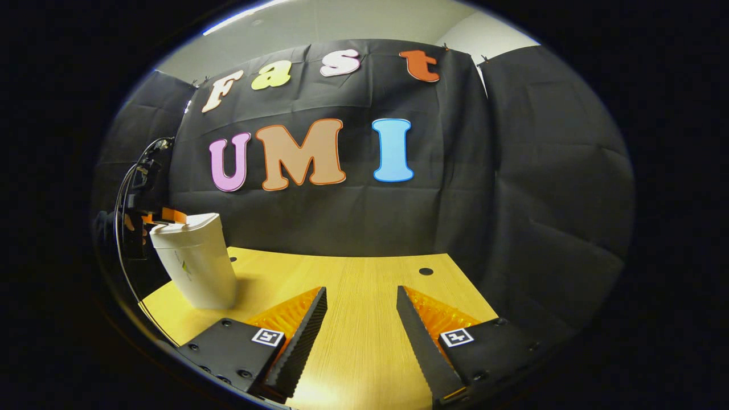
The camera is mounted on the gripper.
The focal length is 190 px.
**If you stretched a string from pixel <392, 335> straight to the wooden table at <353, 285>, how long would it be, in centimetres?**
25.0 centimeters

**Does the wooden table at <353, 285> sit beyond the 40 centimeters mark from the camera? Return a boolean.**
true

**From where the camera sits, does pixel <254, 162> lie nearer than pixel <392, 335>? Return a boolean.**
false

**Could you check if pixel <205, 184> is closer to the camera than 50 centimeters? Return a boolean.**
false

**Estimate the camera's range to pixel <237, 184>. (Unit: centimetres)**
70.1 centimeters

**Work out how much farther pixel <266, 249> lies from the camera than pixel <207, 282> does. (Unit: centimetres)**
48.0 centimeters

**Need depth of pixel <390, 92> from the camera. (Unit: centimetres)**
58.6 centimeters

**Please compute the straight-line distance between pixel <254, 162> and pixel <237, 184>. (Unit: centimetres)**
13.8 centimeters

